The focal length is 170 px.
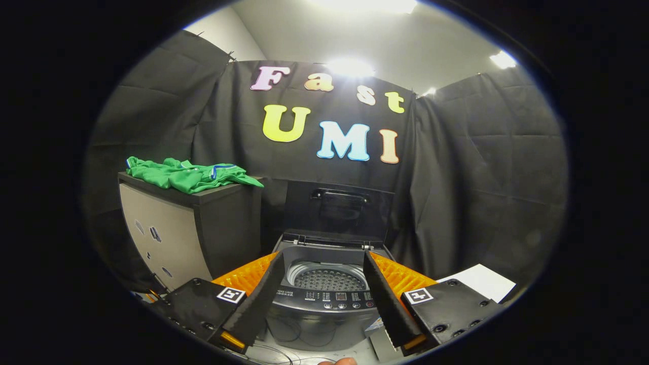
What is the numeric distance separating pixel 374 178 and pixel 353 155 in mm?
240

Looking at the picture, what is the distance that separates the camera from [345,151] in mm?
1095

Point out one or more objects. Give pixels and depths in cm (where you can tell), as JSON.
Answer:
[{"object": "small top-loading washing machine", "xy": [324, 299], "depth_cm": 29.5}, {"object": "white sheet", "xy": [479, 281]}, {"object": "perforated drum", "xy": [327, 279], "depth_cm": 46.8}, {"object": "dark cabinet", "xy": [197, 228], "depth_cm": 18.0}]

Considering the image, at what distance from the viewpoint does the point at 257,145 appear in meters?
0.979

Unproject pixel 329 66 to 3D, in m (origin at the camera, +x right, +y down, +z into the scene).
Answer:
(0.005, -1.227, 1.058)

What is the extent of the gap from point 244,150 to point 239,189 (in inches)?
30.86

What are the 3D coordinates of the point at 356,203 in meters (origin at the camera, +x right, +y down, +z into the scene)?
(0.087, 0.049, 0.521)

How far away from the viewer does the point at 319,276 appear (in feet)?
1.563

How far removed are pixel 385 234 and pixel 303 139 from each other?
845 millimetres

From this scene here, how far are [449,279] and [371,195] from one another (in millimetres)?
497

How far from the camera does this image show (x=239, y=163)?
95.5 cm

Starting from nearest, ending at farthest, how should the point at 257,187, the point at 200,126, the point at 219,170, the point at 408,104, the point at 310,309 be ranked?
the point at 310,309 < the point at 219,170 < the point at 257,187 < the point at 200,126 < the point at 408,104

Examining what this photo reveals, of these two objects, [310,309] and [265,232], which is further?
[265,232]

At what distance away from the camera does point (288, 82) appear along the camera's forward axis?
100.0 cm

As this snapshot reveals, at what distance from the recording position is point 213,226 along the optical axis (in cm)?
21.8

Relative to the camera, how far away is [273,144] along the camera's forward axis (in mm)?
1008

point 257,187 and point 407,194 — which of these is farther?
point 407,194

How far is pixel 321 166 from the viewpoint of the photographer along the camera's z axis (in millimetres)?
1069
